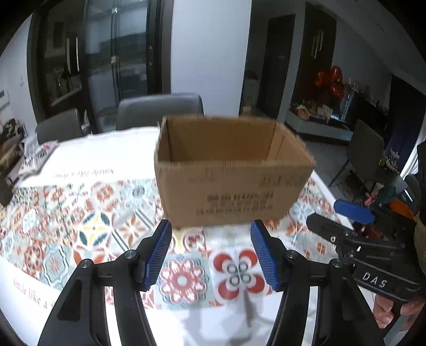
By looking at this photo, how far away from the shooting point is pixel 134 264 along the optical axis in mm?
71

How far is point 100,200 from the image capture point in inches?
12.29

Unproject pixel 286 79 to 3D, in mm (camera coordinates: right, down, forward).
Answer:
(1208, -1627, 2063)

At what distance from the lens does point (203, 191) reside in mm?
215

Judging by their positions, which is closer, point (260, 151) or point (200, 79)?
point (260, 151)

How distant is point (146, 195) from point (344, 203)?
357mm

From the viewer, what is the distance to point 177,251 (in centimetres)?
25.2

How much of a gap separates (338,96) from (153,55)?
2430 millimetres

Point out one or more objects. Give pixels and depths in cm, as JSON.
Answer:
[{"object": "open-topped cardboard box", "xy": [234, 172], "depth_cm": 19.7}]

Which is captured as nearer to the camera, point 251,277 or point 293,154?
point 251,277

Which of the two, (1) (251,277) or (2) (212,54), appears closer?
(1) (251,277)

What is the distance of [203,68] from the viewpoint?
1047 millimetres

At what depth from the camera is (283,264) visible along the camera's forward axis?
7.3 cm

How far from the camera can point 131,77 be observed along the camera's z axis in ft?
3.476

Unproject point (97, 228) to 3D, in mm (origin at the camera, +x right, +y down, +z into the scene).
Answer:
(-226, 97, 260)

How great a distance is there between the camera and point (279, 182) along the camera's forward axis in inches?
8.62

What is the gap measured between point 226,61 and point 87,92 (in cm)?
125.2

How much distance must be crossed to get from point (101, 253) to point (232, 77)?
1.377 m
